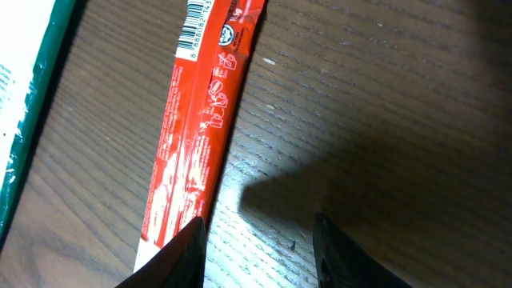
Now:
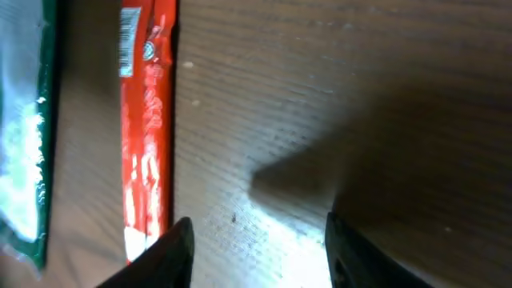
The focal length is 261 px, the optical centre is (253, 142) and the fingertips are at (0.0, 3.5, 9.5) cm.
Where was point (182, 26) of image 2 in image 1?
[268, 14]
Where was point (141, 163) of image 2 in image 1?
[182, 167]
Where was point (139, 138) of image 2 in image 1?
[187, 138]
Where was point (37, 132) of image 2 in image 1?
[23, 103]
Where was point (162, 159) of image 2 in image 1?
[212, 167]
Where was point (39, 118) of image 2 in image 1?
[29, 87]
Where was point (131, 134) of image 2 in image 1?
[175, 131]
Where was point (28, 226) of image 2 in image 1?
out of view
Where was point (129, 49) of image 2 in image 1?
[198, 29]
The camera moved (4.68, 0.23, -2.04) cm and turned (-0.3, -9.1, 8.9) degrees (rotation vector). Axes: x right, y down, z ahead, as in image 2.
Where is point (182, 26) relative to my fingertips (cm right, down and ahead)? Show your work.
Match in image 1: (268, 14)
Lens distortion: small
With the camera's turn undone = (268, 14) rotated by (0.3, 9.1, -8.9) degrees = (290, 6)
Parallax in x = 290 - 182 = 108 px
Pixels from centre = 290 - 253 = 37 px
Depth = (focal length · move right - pixels from centre · move ahead) / parallax = (261 · 4.68 - 37 · (-2.04)) / 108 = (1221.48 - (-75.48)) / 108 = 1296.96 / 108 = 12.0 cm
Right of the camera = (x - centre x) · depth / focal length = (182 - 253) · 12.0 / 261 = -3.3 cm
Down from the camera = (y - centre y) · depth / focal length = (26 - 142) · 12.0 / 261 = -5.3 cm
From the fingertips = (right, down, depth) - fingertips = (-3.3, -5.3, 12.0) - (0.0, 3.5, 9.5) = (-3.3, -8.8, 2.5) cm
Between the fingers? no
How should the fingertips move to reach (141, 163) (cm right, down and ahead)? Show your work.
Match in image 1: (182, 167)
Lens distortion: small
With the camera's turn undone = (182, 167) rotated by (0.3, 9.1, -8.9) degrees = (229, 172)
Parallax in x = 229 - 141 = 88 px
Pixels from centre = 229 - 253 = -24 px
Depth = (focal length · move right - pixels from centre · move ahead) / parallax = (261 · 4.68 - (-24) · (-2.04)) / 88 = (1221.48 - 48.96) / 88 = 1172.52 / 88 = 13.3 cm
Right of the camera = (x - centre x) · depth / focal length = (141 - 253) · 13.3 / 261 = -5.7 cm
Down from the camera = (y - centre y) · depth / focal length = (163 - 142) · 13.3 / 261 = 1.1 cm
From the fingertips = (right, down, depth) - fingertips = (-5.7, 1.1, 13.3) - (0.0, 3.5, 9.5) = (-5.7, -2.4, 3.8) cm
Between the fingers? no
